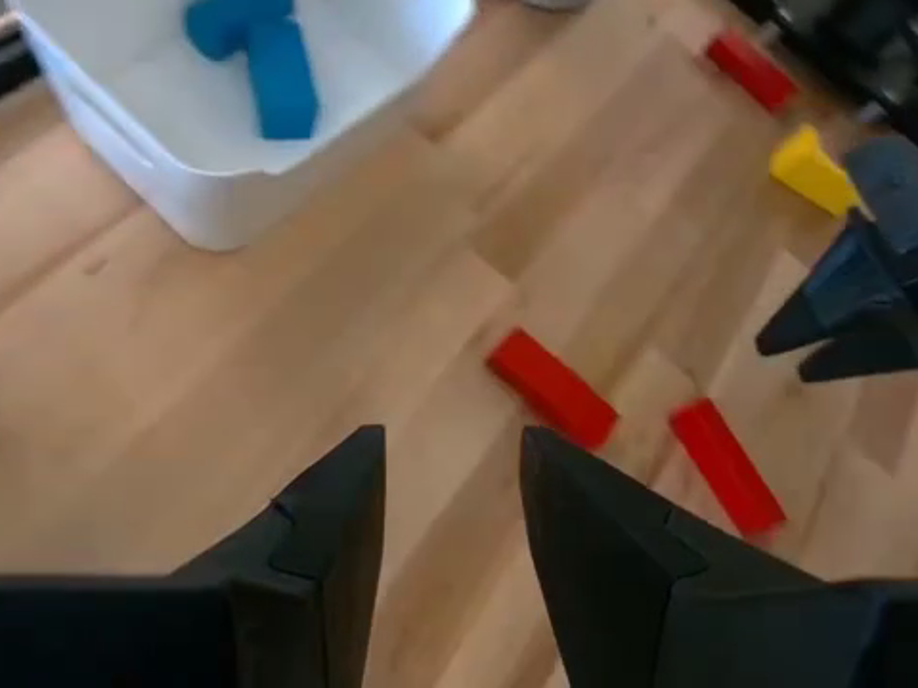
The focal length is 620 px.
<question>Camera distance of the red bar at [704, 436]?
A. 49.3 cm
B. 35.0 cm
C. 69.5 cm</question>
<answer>B</answer>
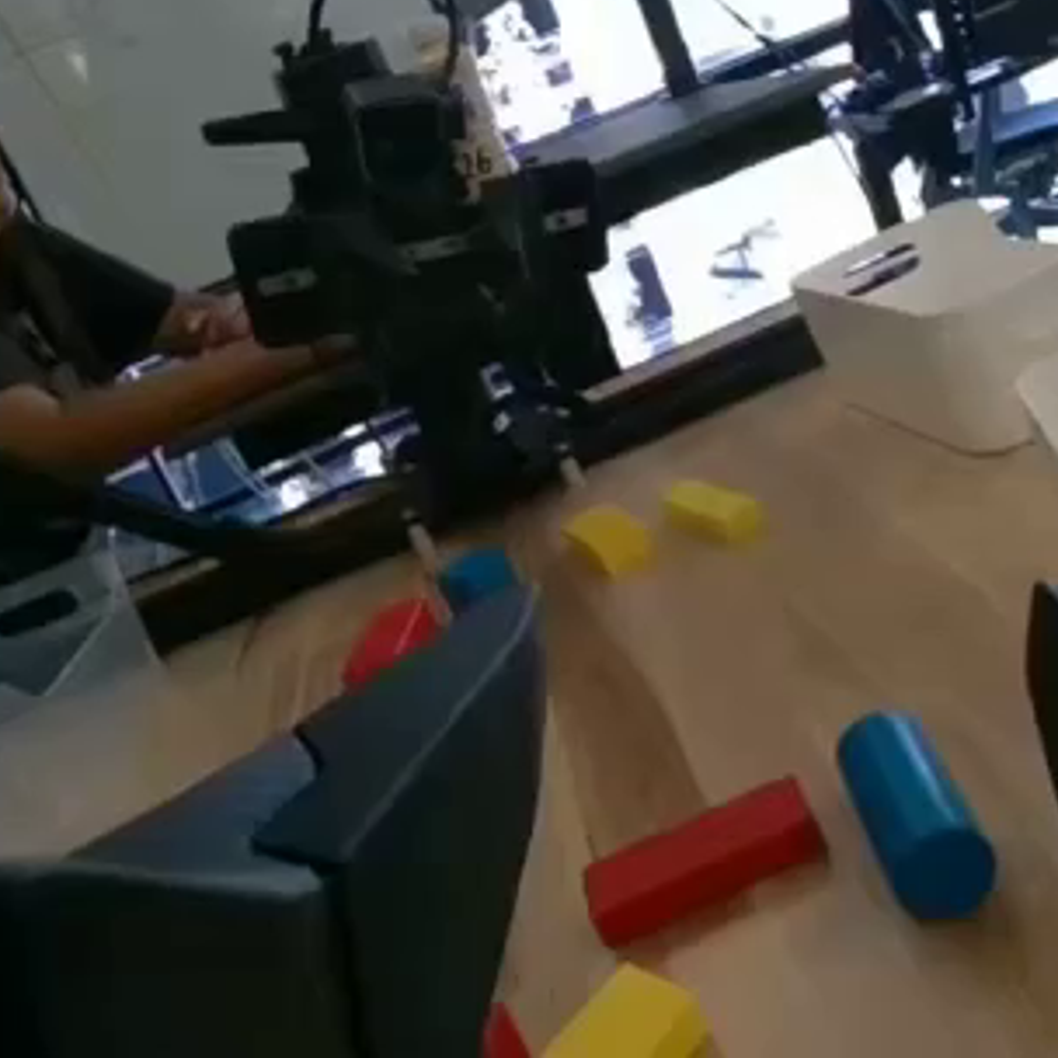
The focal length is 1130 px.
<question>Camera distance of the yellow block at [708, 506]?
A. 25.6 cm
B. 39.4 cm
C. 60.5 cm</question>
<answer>C</answer>
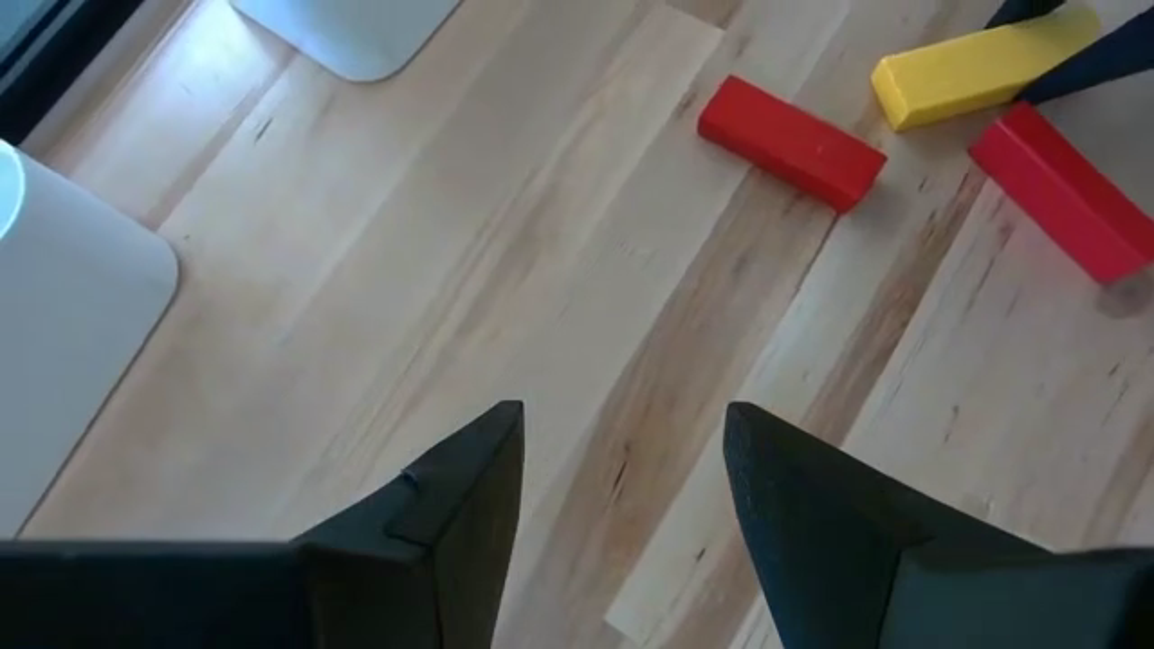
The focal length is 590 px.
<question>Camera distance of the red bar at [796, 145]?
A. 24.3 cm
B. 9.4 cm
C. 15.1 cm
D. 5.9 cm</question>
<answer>A</answer>
